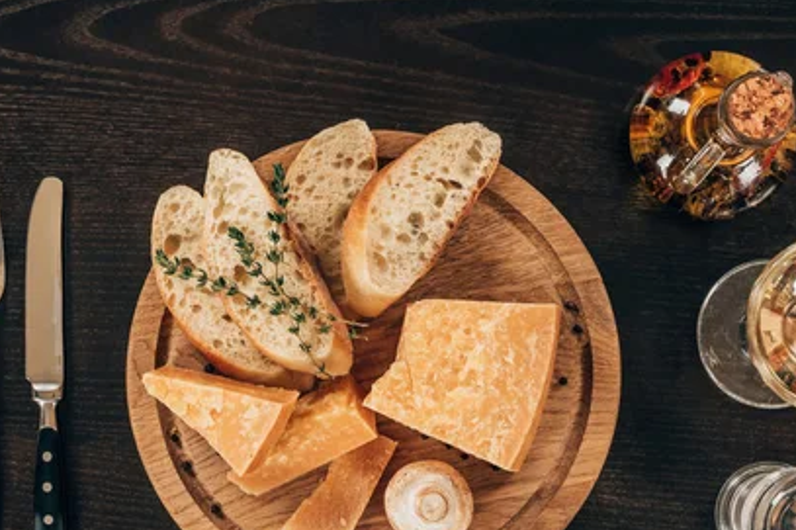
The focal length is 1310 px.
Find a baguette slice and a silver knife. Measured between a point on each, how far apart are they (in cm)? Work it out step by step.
Baguette slice: at (296, 270), depth ≈ 71.5 cm
Silver knife: at (45, 368), depth ≈ 74.1 cm
Offset in the image plane ≈ 15.4 cm
Depth offset = 74.1 - 71.5 = 2.6 cm
Straight-line distance = sqrt(offset in the image plane^2 + depth offset^2) = sqrt(15.4^2 + 2.6^2) = 15.6 cm
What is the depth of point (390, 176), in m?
0.70
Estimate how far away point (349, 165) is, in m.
0.72
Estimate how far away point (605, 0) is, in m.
0.75
